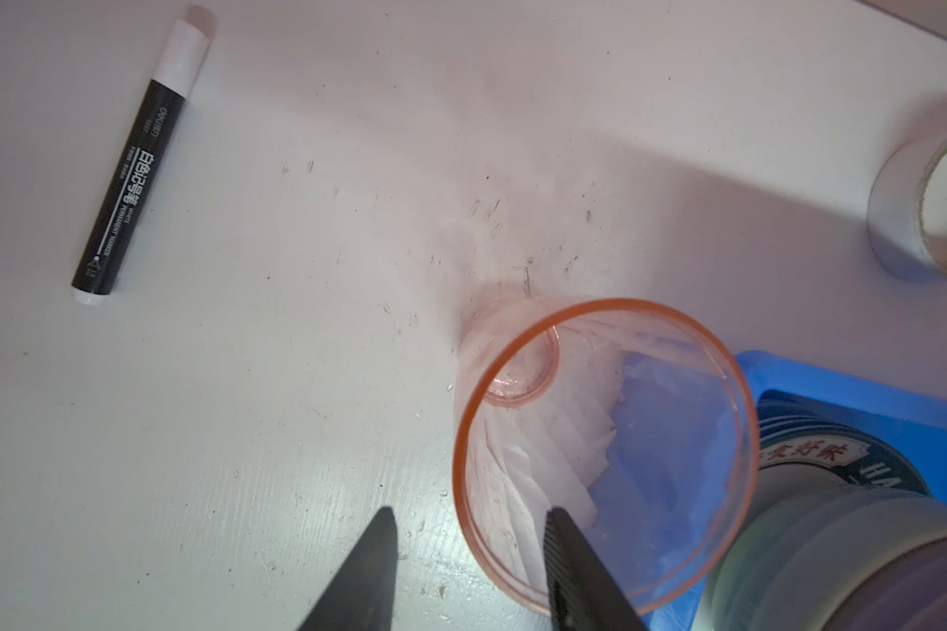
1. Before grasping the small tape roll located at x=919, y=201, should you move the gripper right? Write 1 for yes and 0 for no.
1
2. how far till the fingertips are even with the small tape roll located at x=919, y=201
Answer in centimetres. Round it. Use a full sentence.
Depth-wise, along the approach, the small tape roll located at x=919, y=201 lies in front of the fingers by 17 cm.
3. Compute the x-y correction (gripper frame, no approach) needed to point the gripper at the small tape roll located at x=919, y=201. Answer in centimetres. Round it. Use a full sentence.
In gripper coordinates, pointing the fingers straight at the small tape roll located at x=919, y=201 calls for a shift of 27 cm right and 4 cm up.
